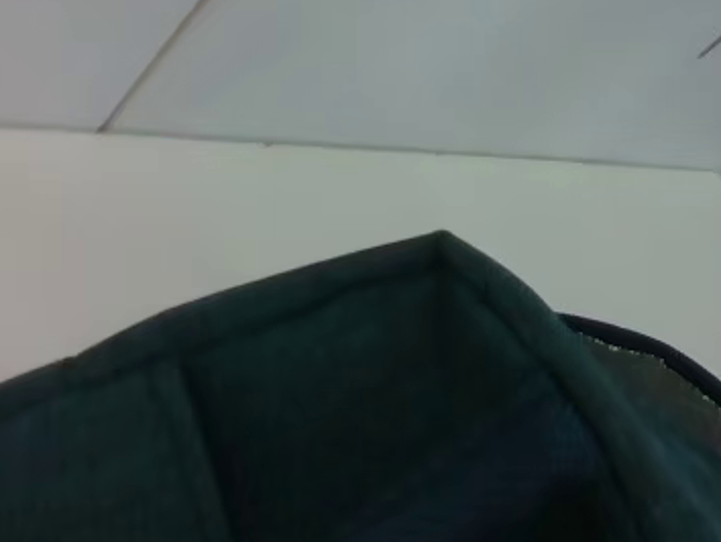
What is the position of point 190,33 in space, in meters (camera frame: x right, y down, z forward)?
(-0.067, -0.094, 0.491)

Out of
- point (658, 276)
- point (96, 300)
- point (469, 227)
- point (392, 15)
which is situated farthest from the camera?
point (658, 276)

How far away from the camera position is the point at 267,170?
0.585 meters

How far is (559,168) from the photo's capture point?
2.570 feet

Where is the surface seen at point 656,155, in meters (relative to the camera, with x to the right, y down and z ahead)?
(0.210, -0.081, 0.865)

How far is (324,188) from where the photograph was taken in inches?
23.84

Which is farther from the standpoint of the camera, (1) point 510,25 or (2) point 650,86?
(2) point 650,86

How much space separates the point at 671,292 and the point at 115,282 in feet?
1.386

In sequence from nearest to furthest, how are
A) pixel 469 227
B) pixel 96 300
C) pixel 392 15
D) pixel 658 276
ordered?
pixel 96 300
pixel 392 15
pixel 469 227
pixel 658 276

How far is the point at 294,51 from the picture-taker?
53.4 centimetres

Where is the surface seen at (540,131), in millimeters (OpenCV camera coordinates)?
(107, -83, 731)

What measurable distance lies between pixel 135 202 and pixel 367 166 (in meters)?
0.162

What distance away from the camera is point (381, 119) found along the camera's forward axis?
0.627 metres

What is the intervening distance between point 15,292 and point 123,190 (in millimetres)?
81

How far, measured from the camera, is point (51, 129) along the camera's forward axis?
0.508 meters

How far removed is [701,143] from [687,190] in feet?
0.124

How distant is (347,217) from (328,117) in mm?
49

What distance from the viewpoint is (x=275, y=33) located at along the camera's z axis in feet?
1.698

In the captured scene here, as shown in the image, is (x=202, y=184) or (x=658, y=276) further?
(x=658, y=276)

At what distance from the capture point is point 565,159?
0.791 m

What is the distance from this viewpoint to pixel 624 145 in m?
0.815

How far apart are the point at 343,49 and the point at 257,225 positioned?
0.286 ft

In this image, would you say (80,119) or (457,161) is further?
(457,161)
